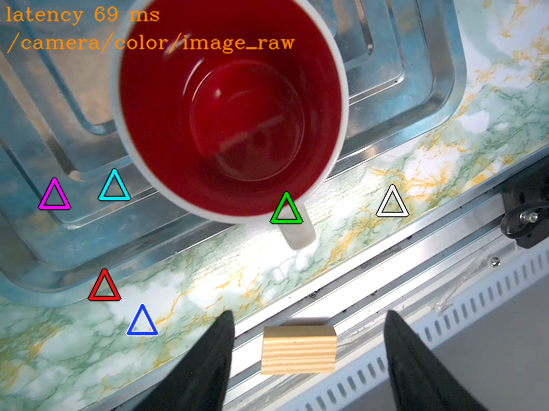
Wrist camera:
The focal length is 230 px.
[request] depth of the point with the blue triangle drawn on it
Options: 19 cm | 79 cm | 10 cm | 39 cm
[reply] 19 cm
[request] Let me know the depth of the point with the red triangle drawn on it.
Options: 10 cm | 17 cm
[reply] 17 cm
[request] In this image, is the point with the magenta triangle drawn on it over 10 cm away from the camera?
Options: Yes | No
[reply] Yes
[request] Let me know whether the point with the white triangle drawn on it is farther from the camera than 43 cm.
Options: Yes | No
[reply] No
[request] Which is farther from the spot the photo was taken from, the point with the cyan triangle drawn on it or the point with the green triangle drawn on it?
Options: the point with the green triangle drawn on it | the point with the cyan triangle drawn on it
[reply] the point with the cyan triangle drawn on it
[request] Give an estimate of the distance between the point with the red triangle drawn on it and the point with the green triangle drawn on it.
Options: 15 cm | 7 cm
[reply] 15 cm
